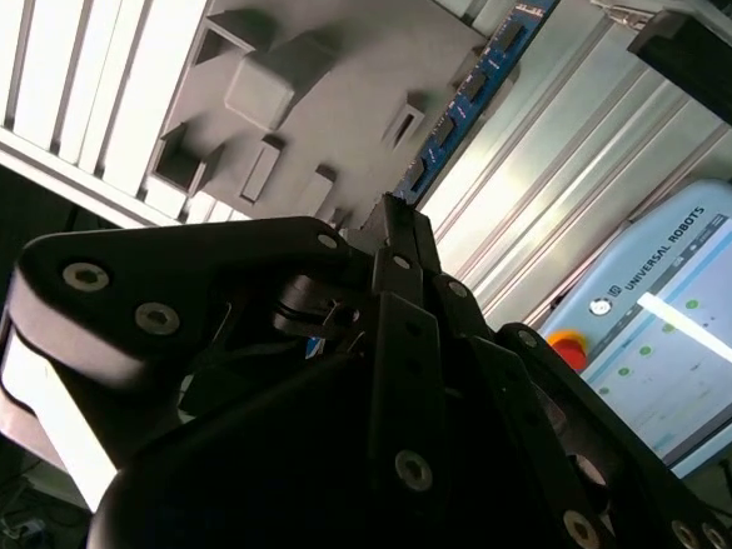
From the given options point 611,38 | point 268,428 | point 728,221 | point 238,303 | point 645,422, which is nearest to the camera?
point 268,428

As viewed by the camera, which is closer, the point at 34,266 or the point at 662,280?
the point at 34,266

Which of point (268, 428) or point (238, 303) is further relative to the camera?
point (238, 303)

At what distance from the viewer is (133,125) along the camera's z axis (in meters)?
0.396

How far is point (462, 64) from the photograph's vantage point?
13.34 inches

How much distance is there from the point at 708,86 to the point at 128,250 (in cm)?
24.1

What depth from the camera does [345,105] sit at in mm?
364

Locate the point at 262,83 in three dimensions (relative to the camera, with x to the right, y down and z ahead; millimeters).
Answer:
(-48, -89, 227)

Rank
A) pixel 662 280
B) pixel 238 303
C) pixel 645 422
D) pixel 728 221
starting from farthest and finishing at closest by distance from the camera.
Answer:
pixel 645 422
pixel 662 280
pixel 728 221
pixel 238 303

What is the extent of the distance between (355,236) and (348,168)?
264 mm

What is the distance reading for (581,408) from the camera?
0.107m

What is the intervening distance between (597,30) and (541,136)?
0.253 ft

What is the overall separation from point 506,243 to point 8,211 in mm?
1519

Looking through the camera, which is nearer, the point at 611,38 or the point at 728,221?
the point at 611,38

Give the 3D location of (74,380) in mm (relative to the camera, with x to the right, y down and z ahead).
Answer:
(-42, 15, 70)

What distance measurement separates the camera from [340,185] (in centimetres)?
39.9

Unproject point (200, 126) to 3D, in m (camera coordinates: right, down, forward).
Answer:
(-0.130, -0.116, 0.384)

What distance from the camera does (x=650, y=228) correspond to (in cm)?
36.2

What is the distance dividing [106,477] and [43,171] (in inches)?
17.94

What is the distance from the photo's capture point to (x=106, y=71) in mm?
373

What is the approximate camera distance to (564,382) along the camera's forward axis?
0.112m

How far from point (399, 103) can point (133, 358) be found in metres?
0.328

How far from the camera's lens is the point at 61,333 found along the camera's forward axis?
68 millimetres
